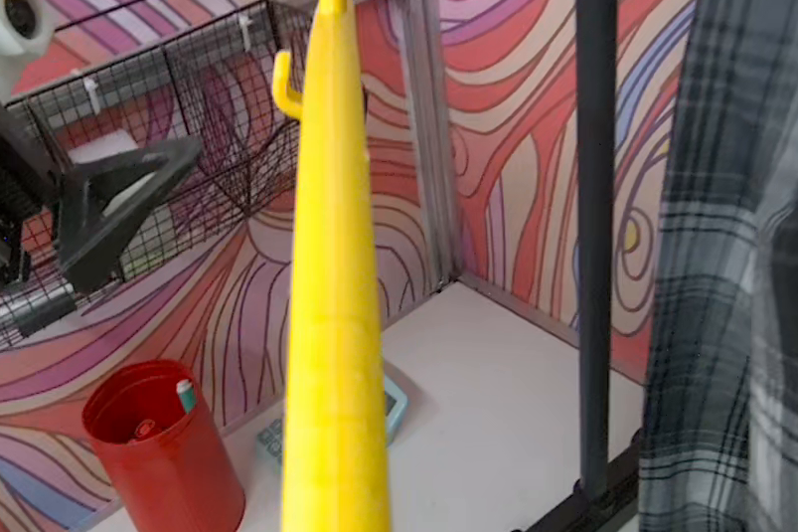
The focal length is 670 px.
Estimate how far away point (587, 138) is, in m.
0.388
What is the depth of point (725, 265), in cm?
38.2
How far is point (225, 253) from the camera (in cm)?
74.6
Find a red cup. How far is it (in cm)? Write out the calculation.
Position in the image: (176, 483)
Opposite edges: (114, 485), (219, 437)
Size in the image = sqrt((219 - 114)^2 + (485 - 437)^2) = 115 px
Physical size: about 9.6 cm
Distance = focal length * physical size / size in the image = 670 * 9.6 / 115 = 55.9 cm
